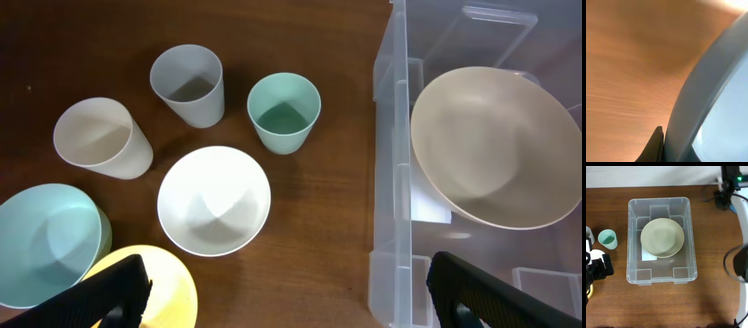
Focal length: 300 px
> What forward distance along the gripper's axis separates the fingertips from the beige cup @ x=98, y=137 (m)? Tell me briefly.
Approx. 0.248 m.
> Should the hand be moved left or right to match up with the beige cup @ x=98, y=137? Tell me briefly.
Left, that's it.
